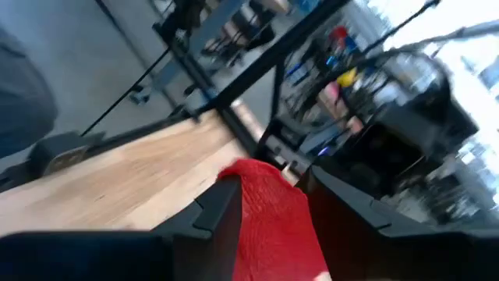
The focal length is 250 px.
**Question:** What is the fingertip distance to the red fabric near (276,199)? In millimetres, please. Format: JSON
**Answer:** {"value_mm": 13}

